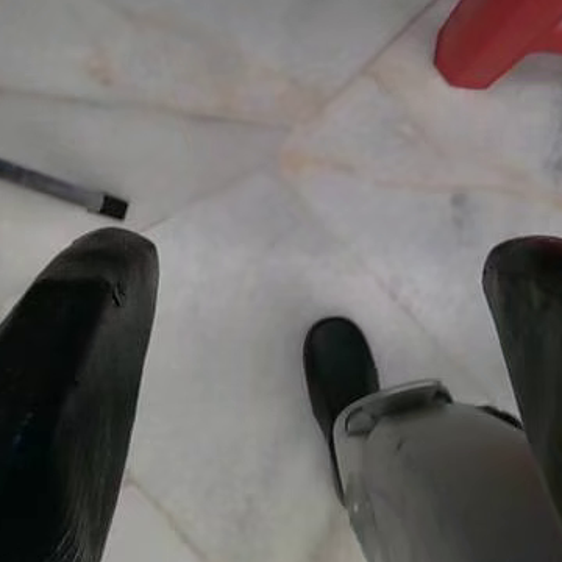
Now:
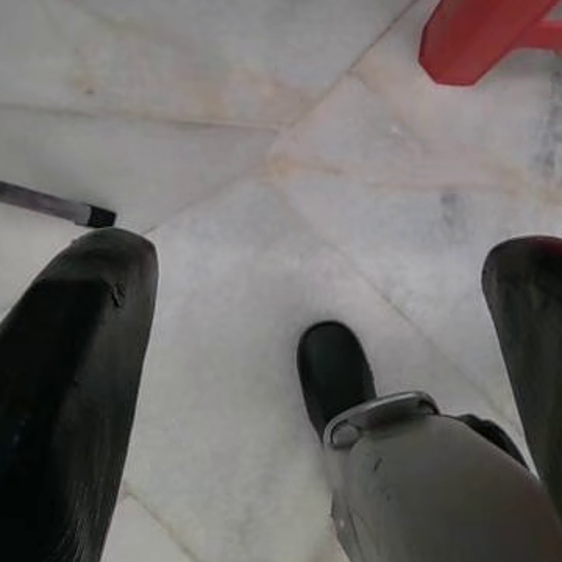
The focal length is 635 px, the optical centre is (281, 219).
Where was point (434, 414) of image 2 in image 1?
[451, 404]
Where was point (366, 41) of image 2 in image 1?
[381, 41]
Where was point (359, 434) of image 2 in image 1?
[375, 422]
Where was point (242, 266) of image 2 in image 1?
[252, 259]
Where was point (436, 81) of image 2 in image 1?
[450, 84]
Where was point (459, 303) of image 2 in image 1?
[466, 304]
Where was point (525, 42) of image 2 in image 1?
[541, 47]
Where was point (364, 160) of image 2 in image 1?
[376, 158]
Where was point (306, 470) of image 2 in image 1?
[309, 464]
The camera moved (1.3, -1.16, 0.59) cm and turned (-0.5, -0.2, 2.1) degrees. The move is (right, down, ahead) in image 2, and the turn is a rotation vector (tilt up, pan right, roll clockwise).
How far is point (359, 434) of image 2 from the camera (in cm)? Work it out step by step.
In image 1: (375, 422)
Lens distortion: small
Without the rotation = (375, 422) rotated by (0.5, 0.2, -2.1) degrees = (384, 412)
Disparity in x = 384 - 359 = 25 px
Pixels from centre = 384 - 281 = 103 px
Depth = (focal length * move right - pixels from centre * move ahead) / disparity = (635 * 1.3 - 103 * 0.59) / 25 = (825.5 - 60.77) / 25 = 764.73 / 25 = 30.6 cm
